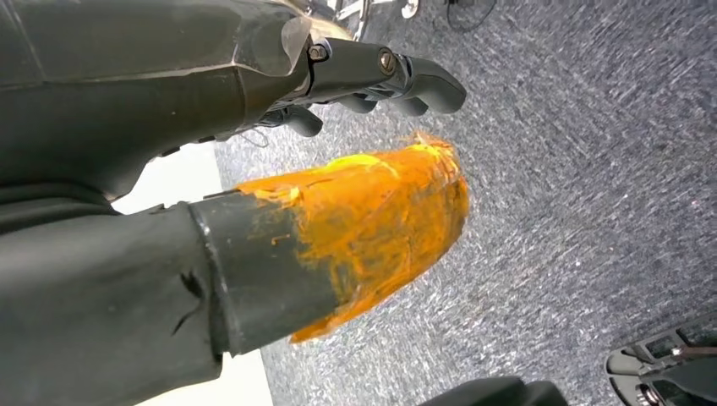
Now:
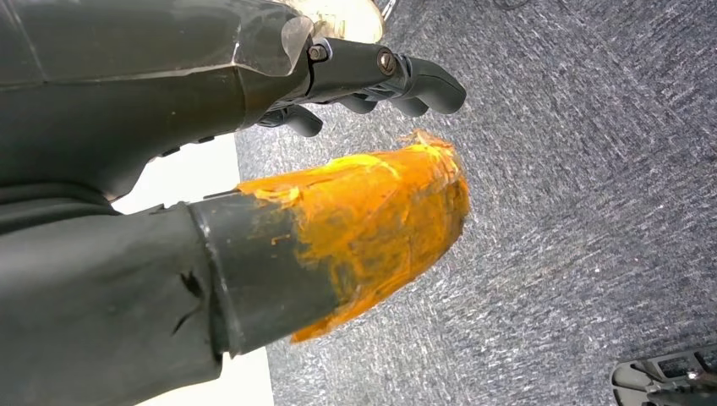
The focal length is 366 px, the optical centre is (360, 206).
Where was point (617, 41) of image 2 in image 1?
[564, 50]
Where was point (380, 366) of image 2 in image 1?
[385, 389]
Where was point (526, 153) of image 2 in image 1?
[498, 161]
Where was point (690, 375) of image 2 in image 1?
[674, 351]
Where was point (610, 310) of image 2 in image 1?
[596, 301]
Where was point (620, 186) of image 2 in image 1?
[586, 181]
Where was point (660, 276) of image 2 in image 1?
[635, 261]
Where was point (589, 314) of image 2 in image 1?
[577, 307]
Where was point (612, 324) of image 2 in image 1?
[599, 314]
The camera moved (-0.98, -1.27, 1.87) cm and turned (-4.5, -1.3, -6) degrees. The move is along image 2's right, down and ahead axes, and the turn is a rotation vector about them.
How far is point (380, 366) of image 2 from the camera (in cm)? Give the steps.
Same point in image 1: (385, 389)
Lens distortion: small
Corrected for the turn = (385, 389) rotated by (4.5, 1.3, 6) degrees = (375, 357)
Parallax in y = 357 - 366 = -9 px, too small to triangulate
Estimated depth ≈ 76.4 cm
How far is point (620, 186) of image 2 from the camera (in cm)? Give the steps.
Same point in image 1: (586, 181)
Lens distortion: small
Corrected for the turn = (586, 181) rotated by (4.5, 1.3, 6) degrees = (602, 176)
Parallax in x = 602 - 620 = -18 px
Pixels from centre = 602 - 360 = 242 px
Depth = (focal length * move right - pixels from centre * move ahead) / parallax = (366 * (-0.98) - 242 * 1.87) / (-18) = (-358.68 - 452.54) / (-18) = -811.22 / (-18) = 45.1 cm
